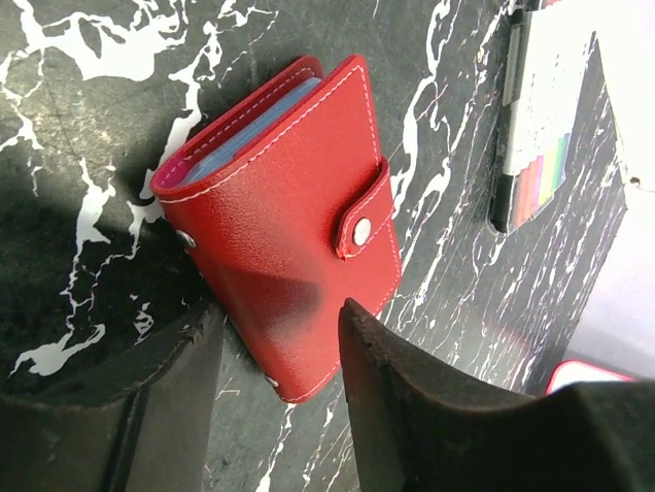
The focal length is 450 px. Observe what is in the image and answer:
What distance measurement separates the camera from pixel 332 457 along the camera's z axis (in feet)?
0.81

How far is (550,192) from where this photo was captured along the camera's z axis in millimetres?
346

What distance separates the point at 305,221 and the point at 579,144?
0.40 meters

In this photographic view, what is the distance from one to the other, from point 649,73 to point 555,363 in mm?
459

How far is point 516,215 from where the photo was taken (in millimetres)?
309

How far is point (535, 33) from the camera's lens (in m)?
0.25

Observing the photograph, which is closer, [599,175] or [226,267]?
[226,267]

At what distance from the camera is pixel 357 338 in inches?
4.23

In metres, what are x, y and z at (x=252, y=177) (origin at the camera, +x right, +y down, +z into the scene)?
(-0.019, -0.017, 0.113)

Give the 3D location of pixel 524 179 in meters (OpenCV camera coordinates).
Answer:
(0.128, -0.043, 0.304)

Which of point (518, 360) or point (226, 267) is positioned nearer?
point (226, 267)

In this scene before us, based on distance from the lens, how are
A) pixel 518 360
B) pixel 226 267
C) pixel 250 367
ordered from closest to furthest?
pixel 226 267, pixel 250 367, pixel 518 360

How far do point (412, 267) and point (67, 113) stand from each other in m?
0.19

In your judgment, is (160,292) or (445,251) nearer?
(160,292)

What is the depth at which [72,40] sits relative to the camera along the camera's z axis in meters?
0.09

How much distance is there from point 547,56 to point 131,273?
10.47 inches

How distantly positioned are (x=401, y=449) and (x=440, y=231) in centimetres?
20.8

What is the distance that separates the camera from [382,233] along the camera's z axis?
17.2 cm

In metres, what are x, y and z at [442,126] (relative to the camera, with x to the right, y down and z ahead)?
(0.057, -0.060, 0.229)

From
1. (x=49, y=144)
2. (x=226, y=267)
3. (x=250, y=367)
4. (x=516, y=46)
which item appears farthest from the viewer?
(x=516, y=46)

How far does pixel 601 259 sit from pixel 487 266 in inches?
20.57

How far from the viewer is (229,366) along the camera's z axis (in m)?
0.16

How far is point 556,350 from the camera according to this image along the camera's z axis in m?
0.71
